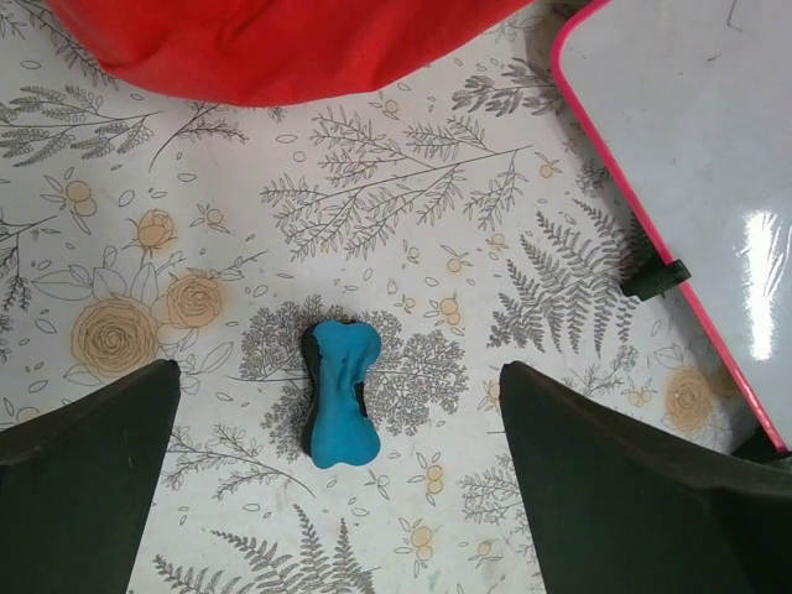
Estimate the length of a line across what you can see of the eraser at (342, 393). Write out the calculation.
Real size ≈ 7.1 cm
Endpoints: (342, 321), (342, 463)
Size in the image = 463 - 321 = 142 px
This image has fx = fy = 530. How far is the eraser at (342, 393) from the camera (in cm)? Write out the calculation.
Depth = focal length × real size / size in the image = 530 × 7.1 / 142 = 26.5 cm
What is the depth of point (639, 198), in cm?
32.7
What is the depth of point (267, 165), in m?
0.28
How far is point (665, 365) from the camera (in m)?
0.36
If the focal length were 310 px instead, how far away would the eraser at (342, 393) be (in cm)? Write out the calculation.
Depth = focal length × real size / size in the image = 310 × 7.1 / 142 = 15.5 cm
